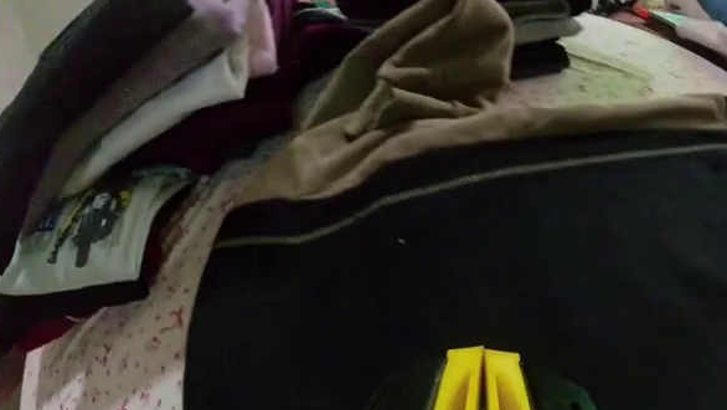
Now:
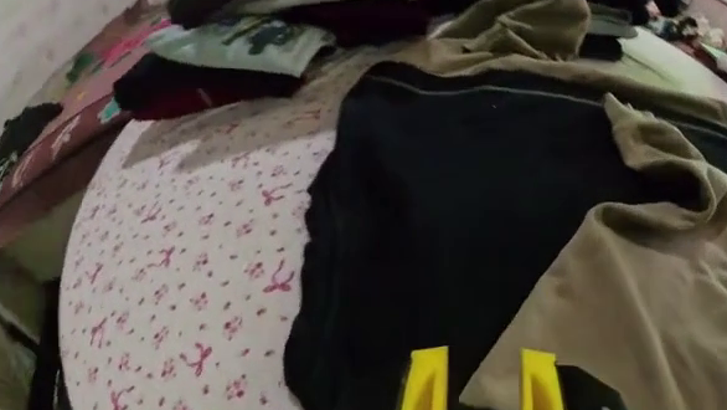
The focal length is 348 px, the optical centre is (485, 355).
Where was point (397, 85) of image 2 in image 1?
[258, 243]
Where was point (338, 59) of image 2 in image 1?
[199, 198]
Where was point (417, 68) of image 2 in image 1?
[282, 200]
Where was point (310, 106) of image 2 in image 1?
[173, 301]
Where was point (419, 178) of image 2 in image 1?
out of view
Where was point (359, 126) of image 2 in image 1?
[211, 371]
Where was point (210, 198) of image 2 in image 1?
out of view
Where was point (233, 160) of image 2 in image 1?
out of view
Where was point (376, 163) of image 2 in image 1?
out of view
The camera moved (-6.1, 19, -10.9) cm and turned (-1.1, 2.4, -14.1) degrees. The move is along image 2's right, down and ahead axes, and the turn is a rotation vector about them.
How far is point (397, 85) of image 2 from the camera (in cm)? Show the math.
Same point in image 1: (258, 243)
Lens distortion: too large to triangulate
Estimated depth ≈ 34.4 cm
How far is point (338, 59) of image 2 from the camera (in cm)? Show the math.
Same point in image 1: (199, 198)
Lens distortion: too large to triangulate
Estimated depth ≈ 39.6 cm
